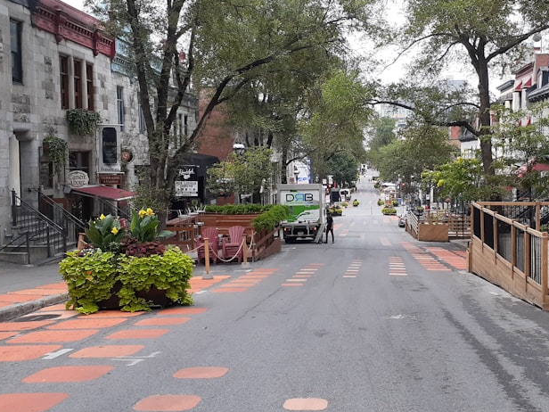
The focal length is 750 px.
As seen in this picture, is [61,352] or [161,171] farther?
[161,171]

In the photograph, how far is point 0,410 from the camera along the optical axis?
6.52m

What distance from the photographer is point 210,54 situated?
2679 centimetres

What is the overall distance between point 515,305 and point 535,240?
1.24 meters

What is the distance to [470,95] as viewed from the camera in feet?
115

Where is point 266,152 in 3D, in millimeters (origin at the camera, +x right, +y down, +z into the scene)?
(-477, -3162, 44762)

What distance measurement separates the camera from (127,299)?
12343mm

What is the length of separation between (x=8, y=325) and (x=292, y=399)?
20.8ft

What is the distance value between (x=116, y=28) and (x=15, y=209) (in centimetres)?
647

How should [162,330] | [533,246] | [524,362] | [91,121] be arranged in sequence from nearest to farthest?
[524,362] < [162,330] < [533,246] < [91,121]

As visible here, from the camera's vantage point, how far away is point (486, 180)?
31.6 m

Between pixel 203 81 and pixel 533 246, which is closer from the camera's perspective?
pixel 533 246

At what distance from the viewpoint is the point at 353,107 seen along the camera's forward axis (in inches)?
1236

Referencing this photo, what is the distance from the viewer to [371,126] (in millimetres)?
39181

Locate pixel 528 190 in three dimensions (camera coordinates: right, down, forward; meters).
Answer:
(10.69, -0.66, 30.63)

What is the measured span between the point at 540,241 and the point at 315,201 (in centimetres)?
2678

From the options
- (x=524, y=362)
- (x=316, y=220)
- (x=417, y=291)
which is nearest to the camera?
(x=524, y=362)

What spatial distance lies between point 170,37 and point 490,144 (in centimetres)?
1592

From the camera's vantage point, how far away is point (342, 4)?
2715 centimetres

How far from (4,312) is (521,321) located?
810cm

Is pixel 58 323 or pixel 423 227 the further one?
pixel 423 227

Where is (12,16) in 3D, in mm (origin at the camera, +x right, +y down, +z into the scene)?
(-8078, -5878, 24011)

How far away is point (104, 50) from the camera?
3133 centimetres
